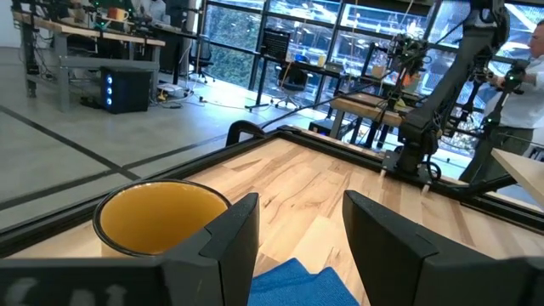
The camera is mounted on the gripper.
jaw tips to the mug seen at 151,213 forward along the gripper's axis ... 0.140m
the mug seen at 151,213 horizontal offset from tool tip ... 0.133m left
